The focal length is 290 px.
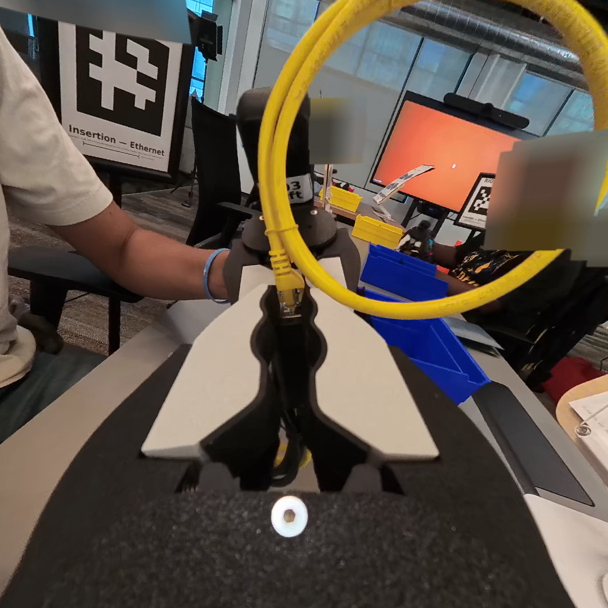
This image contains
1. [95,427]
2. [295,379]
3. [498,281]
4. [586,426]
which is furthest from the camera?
[586,426]

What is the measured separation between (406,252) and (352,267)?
1302 millimetres

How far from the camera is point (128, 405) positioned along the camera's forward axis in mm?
70

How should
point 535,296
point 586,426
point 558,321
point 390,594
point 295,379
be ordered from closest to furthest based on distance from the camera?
1. point 390,594
2. point 295,379
3. point 586,426
4. point 535,296
5. point 558,321

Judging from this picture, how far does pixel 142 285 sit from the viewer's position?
0.415 m

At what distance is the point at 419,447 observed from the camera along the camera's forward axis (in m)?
0.064

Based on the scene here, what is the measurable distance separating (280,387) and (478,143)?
4197 millimetres

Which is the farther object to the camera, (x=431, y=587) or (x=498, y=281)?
(x=498, y=281)

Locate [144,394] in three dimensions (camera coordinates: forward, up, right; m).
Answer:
(0.073, -0.024, -0.042)

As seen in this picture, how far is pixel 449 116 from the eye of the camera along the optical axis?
10.895 ft

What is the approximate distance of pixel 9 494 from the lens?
0.210 meters

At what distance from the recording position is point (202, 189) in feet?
3.911

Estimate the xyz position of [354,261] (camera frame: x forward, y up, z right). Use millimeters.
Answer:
(202, 28, 34)

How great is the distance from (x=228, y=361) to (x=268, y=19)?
5.795 m

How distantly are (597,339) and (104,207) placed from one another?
530.4cm

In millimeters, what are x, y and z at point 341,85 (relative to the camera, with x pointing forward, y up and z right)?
(4488, 3220, 540)

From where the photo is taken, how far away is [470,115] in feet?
10.809

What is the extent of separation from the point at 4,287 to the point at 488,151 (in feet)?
13.985

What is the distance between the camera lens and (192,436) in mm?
63

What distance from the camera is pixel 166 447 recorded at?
0.061 meters

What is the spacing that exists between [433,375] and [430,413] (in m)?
0.372

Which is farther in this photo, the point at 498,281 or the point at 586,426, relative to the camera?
the point at 586,426
